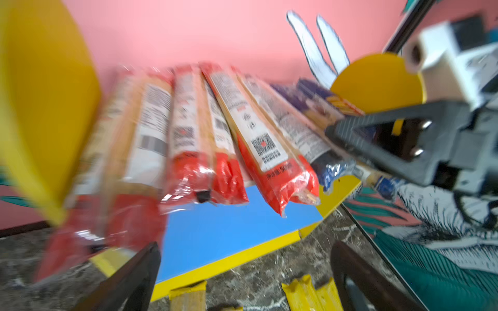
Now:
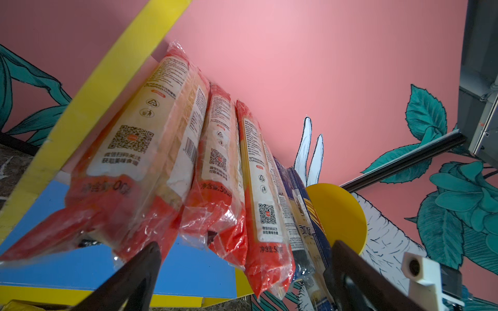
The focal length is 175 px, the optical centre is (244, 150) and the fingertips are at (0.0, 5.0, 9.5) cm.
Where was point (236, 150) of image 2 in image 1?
[208, 111]
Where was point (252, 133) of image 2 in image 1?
[224, 83]
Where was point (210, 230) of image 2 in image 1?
[197, 191]
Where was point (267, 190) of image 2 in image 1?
[256, 123]
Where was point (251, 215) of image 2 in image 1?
[250, 154]
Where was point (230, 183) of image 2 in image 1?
[199, 144]
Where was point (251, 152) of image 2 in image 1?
[228, 101]
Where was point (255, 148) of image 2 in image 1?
[231, 94]
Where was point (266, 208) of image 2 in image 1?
[261, 140]
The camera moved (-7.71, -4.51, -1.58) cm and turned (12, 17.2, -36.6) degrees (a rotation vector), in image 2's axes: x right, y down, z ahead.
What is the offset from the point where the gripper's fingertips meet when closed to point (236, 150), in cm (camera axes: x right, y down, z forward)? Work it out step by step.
Match in image 1: (208, 111)
Lens distortion: small
With the camera's turn undone = (208, 111) rotated by (-12, -17.2, 36.6) degrees = (176, 113)
Shift in x = 176 − 236 = -60 px
Pixels from centre = 176 − 244 = -68 px
Depth = (focal length × move right − pixels from centre × move ahead) / shift = (175 × (-7.71) − (-68) × (-1.58)) / (-60) = (-1349.25 − 107.44) / (-60) = -1456.69 / (-60) = 24.3 cm
Right of the camera = (x − centre x) × depth / focal length = (236 − 244) × 24.3 / 175 = -1.1 cm
Down from the camera = (y − centre y) × depth / focal length = (150 − 150) × 24.3 / 175 = 0.0 cm
From the fingertips = (right, down, depth) − fingertips = (-1.1, 0.0, 24.3) − (0.0, 5.0, 9.5) = (-1.1, -5.0, 14.8) cm
Is that point where the fingertips would close? no
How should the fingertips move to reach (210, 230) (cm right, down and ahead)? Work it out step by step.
Match in image 1: (197, 191)
Lens distortion: small
With the camera's turn undone = (197, 191) rotated by (-12, -17.2, 36.6) degrees = (99, 176)
Shift in x = 99 − 210 = -111 px
Pixels from centre = 99 − 244 = -145 px
Depth = (focal length × move right − pixels from centre × move ahead) / shift = (175 × (-7.71) − (-145) × (-1.58)) / (-111) = (-1349.25 − 229.1) / (-111) = -1578.35 / (-111) = 14.2 cm
Right of the camera ≈ -2.7 cm
Down from the camera ≈ 6.1 cm
From the fingertips = (right, down, depth) − fingertips = (-2.7, 6.1, 14.2) − (0.0, 5.0, 9.5) = (-2.7, 1.1, 4.7) cm
Is that point where the fingertips would close? no
